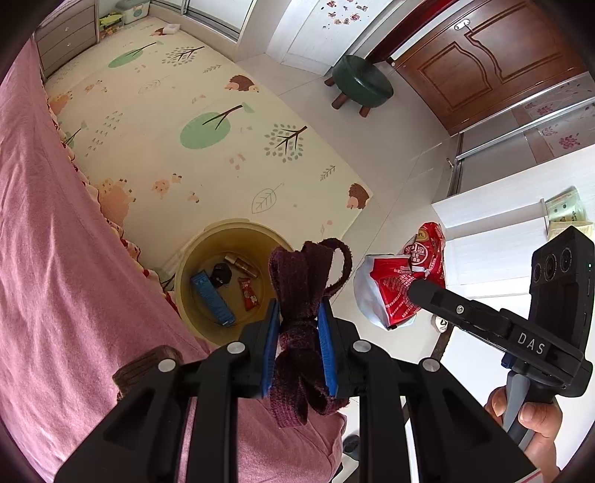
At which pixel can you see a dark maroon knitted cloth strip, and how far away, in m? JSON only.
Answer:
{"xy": [298, 294], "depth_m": 0.109}

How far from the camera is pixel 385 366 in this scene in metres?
0.065

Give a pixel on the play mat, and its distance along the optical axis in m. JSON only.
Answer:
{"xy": [208, 123], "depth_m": 0.743}

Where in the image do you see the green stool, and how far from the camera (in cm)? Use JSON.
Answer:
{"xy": [363, 82], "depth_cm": 85.0}

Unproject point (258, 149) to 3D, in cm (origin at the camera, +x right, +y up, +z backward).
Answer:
(-15.2, 38.0, -81.3)

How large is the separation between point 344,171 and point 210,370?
1.005 meters

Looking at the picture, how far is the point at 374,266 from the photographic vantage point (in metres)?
0.133

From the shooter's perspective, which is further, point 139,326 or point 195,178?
point 195,178

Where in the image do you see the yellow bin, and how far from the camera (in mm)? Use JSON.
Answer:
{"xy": [186, 268], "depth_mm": 450}

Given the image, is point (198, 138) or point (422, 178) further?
point (422, 178)

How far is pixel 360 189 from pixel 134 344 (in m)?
0.995

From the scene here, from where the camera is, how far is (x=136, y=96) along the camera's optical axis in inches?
24.32

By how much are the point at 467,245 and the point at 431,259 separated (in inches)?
50.87

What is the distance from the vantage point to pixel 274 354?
0.279 feet

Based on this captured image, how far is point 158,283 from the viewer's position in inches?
19.48

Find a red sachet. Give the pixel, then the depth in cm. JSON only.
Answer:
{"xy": [248, 294], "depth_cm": 70.4}

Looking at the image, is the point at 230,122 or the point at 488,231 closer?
the point at 230,122

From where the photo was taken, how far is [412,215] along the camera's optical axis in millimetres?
1151

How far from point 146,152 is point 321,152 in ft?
2.339

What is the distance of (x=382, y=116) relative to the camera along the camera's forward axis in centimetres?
122.6

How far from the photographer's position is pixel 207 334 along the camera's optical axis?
0.455 metres

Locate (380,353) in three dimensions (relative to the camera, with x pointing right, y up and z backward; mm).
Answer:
(30, -38, -73)

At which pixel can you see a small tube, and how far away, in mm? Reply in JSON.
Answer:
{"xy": [240, 265], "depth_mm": 696}
